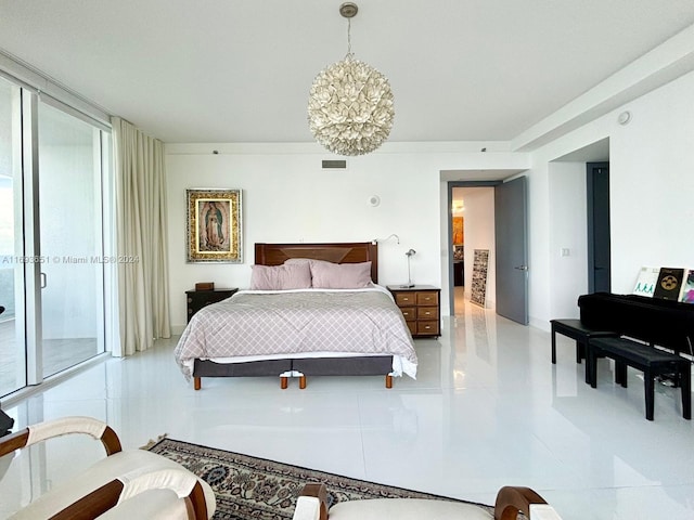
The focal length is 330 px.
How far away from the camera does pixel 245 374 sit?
2.90m

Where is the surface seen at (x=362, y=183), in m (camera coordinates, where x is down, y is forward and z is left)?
(-1.16, 5.08, -0.24)

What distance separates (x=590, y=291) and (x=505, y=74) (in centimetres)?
334

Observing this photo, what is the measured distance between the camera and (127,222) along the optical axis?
4.11m

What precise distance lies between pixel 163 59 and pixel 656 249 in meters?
4.75

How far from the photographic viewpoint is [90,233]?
388cm

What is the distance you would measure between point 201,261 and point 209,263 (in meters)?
0.12

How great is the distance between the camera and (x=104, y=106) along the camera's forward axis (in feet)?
12.2

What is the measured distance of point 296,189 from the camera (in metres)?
5.05

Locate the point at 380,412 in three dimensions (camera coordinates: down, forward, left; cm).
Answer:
(114, 249, -25)

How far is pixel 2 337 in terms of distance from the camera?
2908mm

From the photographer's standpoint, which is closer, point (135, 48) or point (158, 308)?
point (135, 48)

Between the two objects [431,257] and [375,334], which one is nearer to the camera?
[375,334]

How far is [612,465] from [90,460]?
2968 mm

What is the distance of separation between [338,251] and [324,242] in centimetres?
27

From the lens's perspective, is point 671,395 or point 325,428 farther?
point 671,395

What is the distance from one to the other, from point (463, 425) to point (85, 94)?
183 inches

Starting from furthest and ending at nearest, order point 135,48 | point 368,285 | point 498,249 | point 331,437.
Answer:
point 498,249, point 368,285, point 135,48, point 331,437

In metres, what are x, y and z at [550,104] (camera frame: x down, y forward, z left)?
(-1.78, 3.81, -2.32)

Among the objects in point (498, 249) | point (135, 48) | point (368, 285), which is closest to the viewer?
point (135, 48)

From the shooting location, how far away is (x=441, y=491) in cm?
166

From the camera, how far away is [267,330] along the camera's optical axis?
2.86 meters

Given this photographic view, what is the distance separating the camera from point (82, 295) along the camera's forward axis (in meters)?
3.77
